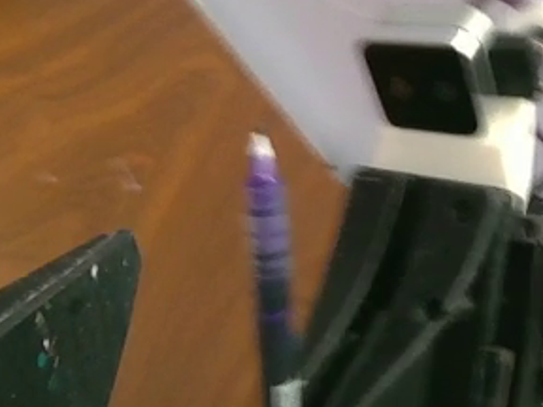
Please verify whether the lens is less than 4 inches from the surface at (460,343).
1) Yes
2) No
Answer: 2
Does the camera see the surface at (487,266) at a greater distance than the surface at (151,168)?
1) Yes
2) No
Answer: 2
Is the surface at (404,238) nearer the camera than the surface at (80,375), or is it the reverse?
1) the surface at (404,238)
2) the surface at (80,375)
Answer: 2
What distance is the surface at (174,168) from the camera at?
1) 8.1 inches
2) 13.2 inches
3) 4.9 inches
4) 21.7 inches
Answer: 4
